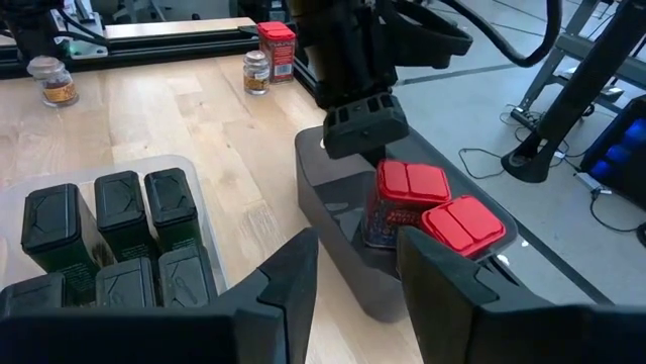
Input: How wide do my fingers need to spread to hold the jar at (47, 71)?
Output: It measures about 1.5 inches.
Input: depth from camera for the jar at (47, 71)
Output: I'd say 16.4 inches.
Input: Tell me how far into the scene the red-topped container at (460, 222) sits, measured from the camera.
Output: The camera is 10.7 inches from the red-topped container at (460, 222).
